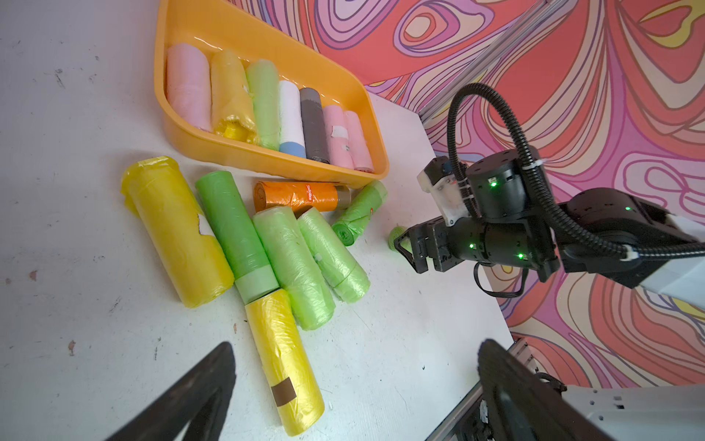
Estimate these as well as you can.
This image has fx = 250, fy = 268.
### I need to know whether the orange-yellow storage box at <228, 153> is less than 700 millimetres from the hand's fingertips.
yep

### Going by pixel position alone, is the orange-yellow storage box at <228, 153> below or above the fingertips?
above

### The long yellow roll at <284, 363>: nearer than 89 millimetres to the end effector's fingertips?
nope

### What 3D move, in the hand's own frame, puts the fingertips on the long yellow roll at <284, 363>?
left 70 millimetres, down 150 millimetres, forward 99 millimetres

